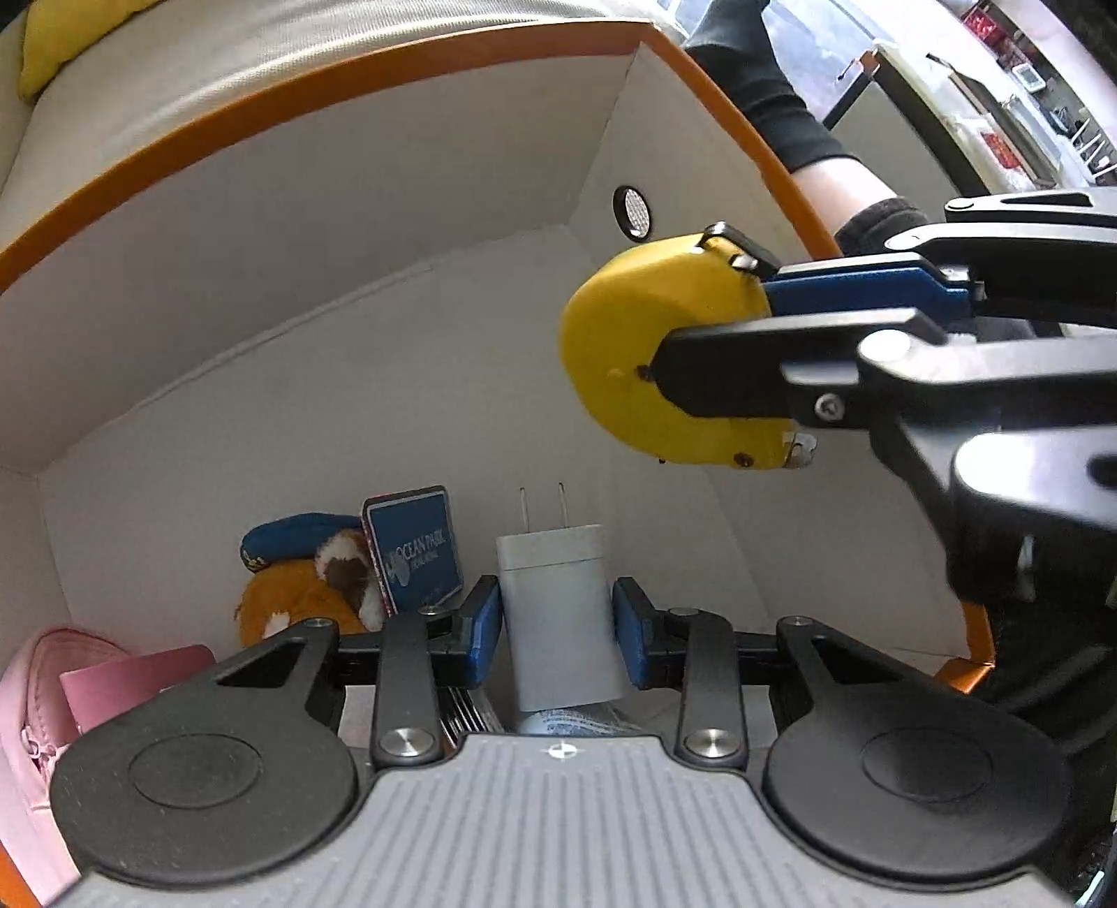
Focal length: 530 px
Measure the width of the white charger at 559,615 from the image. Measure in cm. I'd estimate 2.7 centimeters.
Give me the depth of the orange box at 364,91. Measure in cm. It's roughly 10.6 centimeters from the lens.
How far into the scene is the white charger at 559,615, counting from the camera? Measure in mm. Its depth is about 133 millimeters.
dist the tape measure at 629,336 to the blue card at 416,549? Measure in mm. 89 millimeters or so.
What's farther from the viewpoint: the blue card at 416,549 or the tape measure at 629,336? The blue card is deeper.
